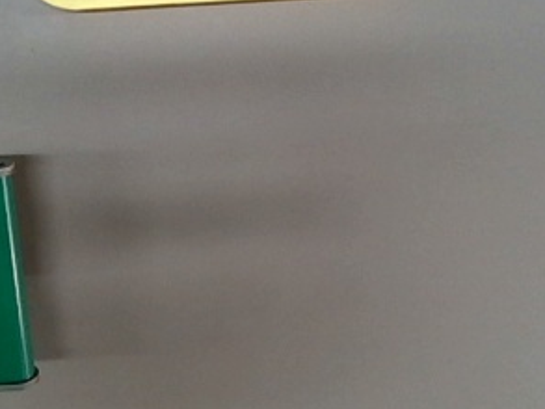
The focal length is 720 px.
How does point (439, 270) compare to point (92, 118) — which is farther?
point (439, 270)

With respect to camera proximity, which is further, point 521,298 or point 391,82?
point 521,298

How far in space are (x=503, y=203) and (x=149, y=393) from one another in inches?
12.42

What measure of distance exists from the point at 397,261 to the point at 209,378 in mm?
177

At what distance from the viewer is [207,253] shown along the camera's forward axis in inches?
21.55

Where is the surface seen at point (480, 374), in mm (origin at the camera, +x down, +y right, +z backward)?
(141, 171, -617)

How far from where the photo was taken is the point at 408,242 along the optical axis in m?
0.567

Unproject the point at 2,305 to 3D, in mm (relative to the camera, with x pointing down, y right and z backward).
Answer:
(68, -182, -468)

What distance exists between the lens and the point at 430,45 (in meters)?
0.518

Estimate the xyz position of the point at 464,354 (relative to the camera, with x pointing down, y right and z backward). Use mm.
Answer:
(123, 155, -608)

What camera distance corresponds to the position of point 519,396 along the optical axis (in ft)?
2.066

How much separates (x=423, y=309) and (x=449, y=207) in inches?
3.42

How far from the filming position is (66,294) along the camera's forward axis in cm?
54.2

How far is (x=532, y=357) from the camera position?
618 mm

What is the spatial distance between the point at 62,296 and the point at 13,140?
0.127 metres

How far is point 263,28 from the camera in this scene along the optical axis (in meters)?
0.498

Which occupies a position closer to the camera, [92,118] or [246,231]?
[92,118]

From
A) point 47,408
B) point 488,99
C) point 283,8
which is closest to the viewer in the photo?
point 283,8

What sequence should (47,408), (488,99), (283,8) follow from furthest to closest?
(47,408)
(488,99)
(283,8)

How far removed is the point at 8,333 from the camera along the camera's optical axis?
47.5 cm

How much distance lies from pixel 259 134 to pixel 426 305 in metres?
0.197

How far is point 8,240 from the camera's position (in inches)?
17.91

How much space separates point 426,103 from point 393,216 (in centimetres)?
8.8
